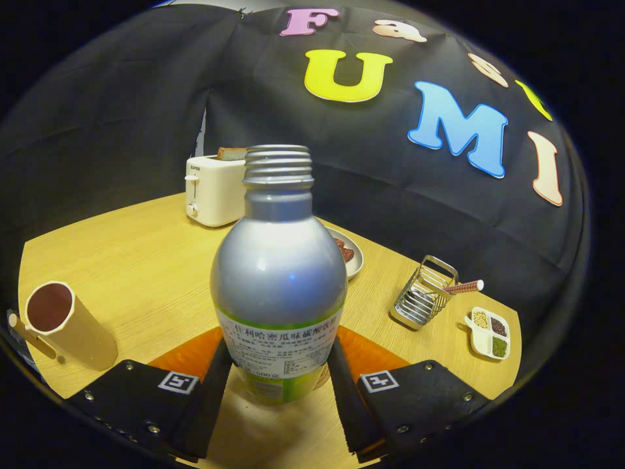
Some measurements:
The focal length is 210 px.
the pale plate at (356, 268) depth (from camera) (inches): 15
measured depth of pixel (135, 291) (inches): 10
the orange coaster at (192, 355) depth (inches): 3
